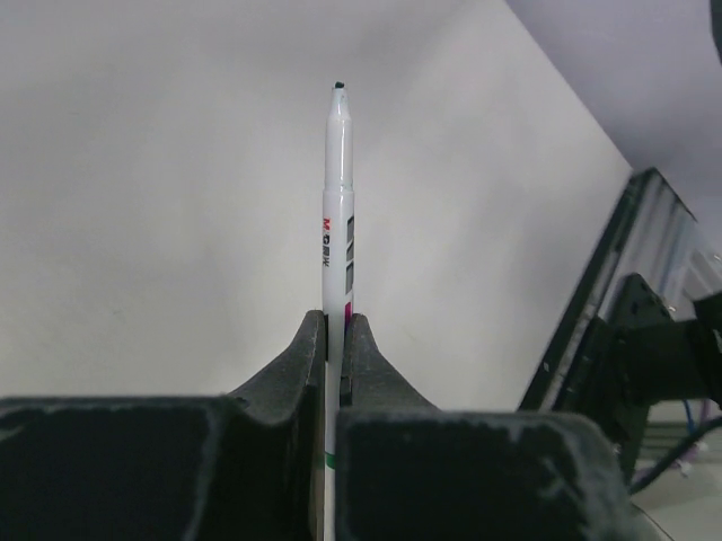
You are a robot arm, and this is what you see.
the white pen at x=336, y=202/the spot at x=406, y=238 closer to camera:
The white pen at x=336, y=202.
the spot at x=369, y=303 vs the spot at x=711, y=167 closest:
The spot at x=369, y=303.
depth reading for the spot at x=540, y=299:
368 mm.
